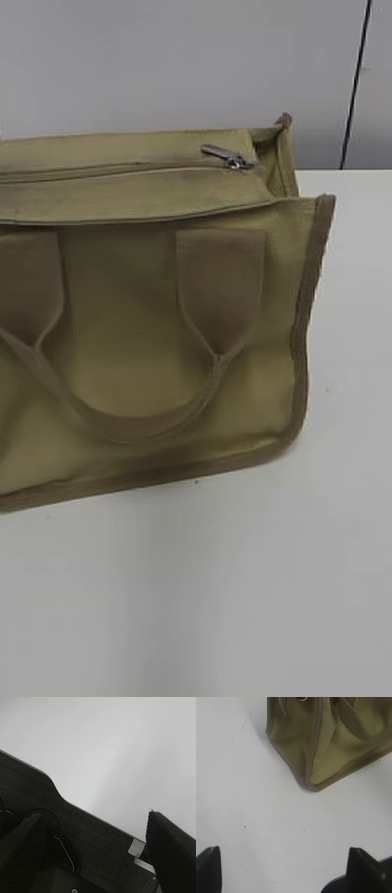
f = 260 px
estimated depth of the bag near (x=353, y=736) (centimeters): 38.3
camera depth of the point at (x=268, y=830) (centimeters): 37.1
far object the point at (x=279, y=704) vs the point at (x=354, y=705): point at (x=279, y=704)
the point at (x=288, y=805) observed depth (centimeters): 39.7
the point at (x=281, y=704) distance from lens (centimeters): 37.4
